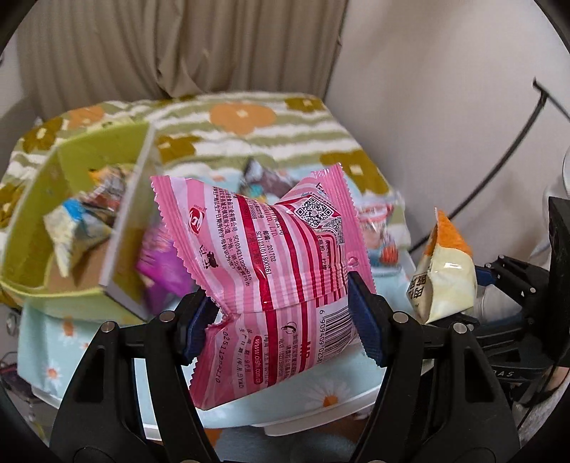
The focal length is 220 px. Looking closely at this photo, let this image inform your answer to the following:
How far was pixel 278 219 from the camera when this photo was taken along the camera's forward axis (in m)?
0.099

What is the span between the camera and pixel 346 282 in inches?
4.28

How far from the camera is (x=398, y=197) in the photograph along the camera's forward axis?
2.788 feet

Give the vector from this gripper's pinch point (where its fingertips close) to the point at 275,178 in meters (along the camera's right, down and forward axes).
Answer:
(-0.012, -0.091, 0.187)

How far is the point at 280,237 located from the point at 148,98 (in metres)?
1.491

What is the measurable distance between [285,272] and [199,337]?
46mm

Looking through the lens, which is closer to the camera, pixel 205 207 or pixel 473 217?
pixel 205 207

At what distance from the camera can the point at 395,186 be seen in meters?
0.895

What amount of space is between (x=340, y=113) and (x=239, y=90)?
0.653 metres

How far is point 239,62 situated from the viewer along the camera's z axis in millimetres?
1078

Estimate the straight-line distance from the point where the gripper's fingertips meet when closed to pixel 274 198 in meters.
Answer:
0.178

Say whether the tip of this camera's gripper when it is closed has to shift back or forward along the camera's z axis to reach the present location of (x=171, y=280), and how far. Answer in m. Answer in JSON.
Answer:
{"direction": "forward", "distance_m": 0.061}

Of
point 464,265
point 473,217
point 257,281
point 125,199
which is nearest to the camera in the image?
point 257,281

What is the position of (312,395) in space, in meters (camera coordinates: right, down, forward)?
(0.033, 0.213, 0.198)

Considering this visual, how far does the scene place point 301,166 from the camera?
76.2cm

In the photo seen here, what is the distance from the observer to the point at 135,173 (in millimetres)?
224

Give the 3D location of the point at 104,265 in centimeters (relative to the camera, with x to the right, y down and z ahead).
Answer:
(-16.5, 4.4, 14.7)

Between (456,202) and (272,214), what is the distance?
2.578 ft

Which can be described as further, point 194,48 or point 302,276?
point 194,48

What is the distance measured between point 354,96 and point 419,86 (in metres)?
0.464

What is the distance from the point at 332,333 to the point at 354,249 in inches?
1.92

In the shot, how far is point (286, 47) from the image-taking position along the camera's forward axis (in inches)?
42.01

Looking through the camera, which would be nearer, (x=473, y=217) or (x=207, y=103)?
(x=473, y=217)

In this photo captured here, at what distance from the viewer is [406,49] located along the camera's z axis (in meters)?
0.610

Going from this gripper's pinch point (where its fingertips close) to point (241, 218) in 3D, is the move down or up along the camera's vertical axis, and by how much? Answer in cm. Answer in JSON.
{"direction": "up", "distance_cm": 3.4}

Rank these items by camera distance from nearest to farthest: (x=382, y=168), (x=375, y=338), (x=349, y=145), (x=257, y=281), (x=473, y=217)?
(x=375, y=338)
(x=257, y=281)
(x=473, y=217)
(x=349, y=145)
(x=382, y=168)

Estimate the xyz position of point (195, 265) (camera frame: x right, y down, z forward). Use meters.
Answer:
(-0.035, 0.019, 0.079)
